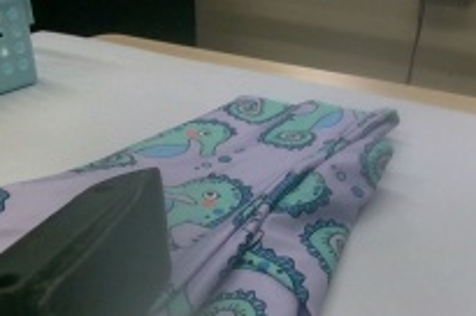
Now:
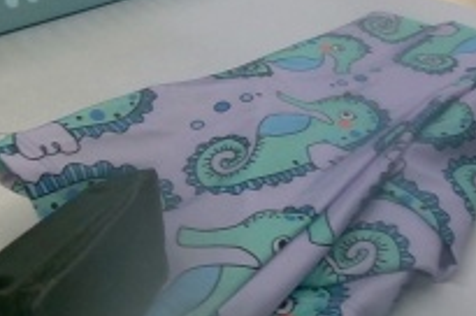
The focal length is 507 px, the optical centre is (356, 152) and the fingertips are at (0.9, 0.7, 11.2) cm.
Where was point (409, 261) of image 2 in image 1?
out of view
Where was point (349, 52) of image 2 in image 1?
[215, 135]
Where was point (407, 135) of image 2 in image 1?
[264, 207]
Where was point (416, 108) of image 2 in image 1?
[275, 181]
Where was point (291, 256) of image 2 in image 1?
out of view
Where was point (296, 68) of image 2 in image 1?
[161, 155]
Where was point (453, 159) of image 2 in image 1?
[310, 224]
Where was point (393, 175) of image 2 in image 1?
[252, 245]
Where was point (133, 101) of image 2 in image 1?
out of view
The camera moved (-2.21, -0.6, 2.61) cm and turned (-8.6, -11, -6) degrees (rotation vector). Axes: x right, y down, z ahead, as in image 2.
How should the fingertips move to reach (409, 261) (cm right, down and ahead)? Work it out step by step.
Same point in image 1: out of view, so can't triangulate
Estimated depth ≈ 19.5 cm
Right of the camera = (x - centre x) * depth / focal length = (409 - 356) * 19.5 / 507 = 2.0 cm
Down from the camera = (y - centre y) * depth / focal length = (261 - 152) * 19.5 / 507 = 4.2 cm
From the fingertips = (right, down, depth) - fingertips = (2.0, 4.2, 19.5) - (0.9, 0.7, 11.2) = (1.1, 3.5, 8.3) cm
If I closed now, would that point be between the fingertips? no
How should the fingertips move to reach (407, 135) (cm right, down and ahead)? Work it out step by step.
Same point in image 1: (264, 207)
Lens distortion: small
With the camera's turn undone = (264, 207) rotated by (8.6, 11, 6) degrees = (361, 126)
Parallax in x = 361 - 407 = -46 px
Pixels from centre = 361 - 356 = 5 px
Depth = (focal length * move right - pixels from centre * move ahead) / parallax = (507 * (-2.21) - 5 * 2.61) / (-46) = (-1120.47 - 13.05) / (-46) = -1133.52 / (-46) = 24.6 cm
Right of the camera = (x - centre x) * depth / focal length = (407 - 356) * 24.6 / 507 = 2.5 cm
Down from the camera = (y - centre y) * depth / focal length = (135 - 152) * 24.6 / 507 = -0.8 cm
From the fingertips = (right, down, depth) - fingertips = (2.5, -0.8, 24.6) - (0.9, 0.7, 11.2) = (1.6, -1.5, 13.4) cm
If I closed now, would that point be between the fingertips? no
